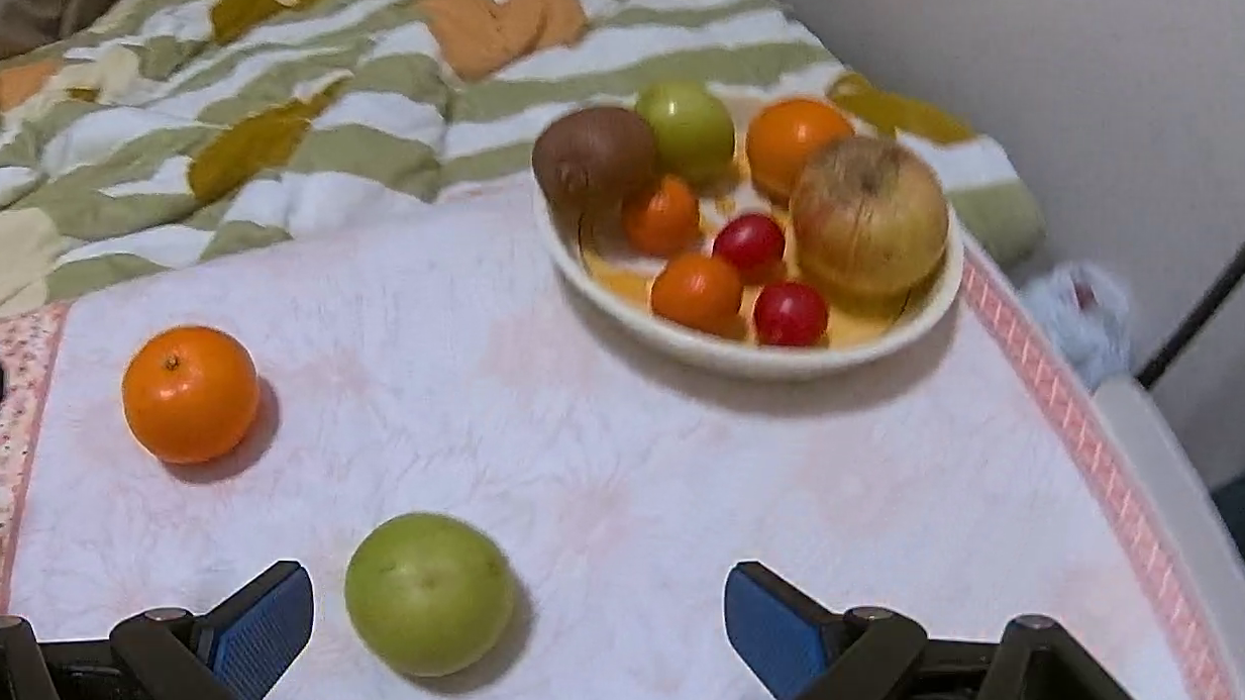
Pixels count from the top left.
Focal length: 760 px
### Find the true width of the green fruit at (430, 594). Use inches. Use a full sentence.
The true width of the green fruit at (430, 594) is 2.0 in.

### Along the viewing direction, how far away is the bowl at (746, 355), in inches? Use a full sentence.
Relative to the camera, the bowl at (746, 355) sits at a depth of 10.4 in.

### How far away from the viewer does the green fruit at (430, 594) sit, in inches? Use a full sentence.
In camera coordinates, the green fruit at (430, 594) has a depth of 8.3 in.

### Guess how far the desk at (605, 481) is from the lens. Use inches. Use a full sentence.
Along the camera's viewing axis, the desk at (605, 481) is 10.9 in out.

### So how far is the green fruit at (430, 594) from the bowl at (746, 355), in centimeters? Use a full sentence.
The distance of the green fruit at (430, 594) from the bowl at (746, 355) is about 14.0 cm.

